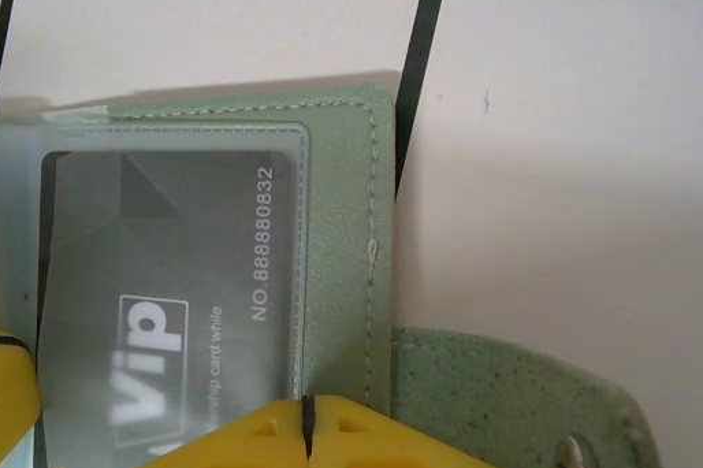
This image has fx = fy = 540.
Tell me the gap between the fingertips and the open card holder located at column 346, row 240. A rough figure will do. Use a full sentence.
The separation between the fingertips and the open card holder located at column 346, row 240 measures 3 centimetres.
